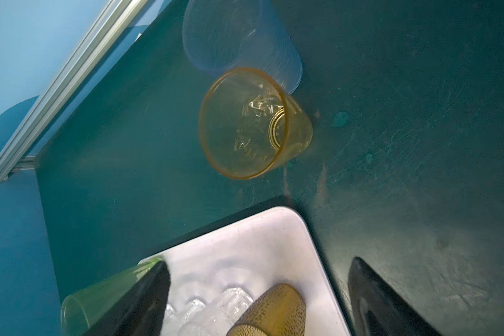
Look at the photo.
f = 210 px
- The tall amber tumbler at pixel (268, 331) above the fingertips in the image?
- No.
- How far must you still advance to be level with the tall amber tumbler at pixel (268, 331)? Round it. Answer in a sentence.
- The fingertips would come level with the tall amber tumbler at pixel (268, 331) after a forward move of 5cm.
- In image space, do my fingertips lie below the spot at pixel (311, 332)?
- No.
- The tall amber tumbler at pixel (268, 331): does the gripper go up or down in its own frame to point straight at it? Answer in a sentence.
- In the gripper's frame, the vertical direction toward the tall amber tumbler at pixel (268, 331) is down.
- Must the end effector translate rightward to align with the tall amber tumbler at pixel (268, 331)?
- yes
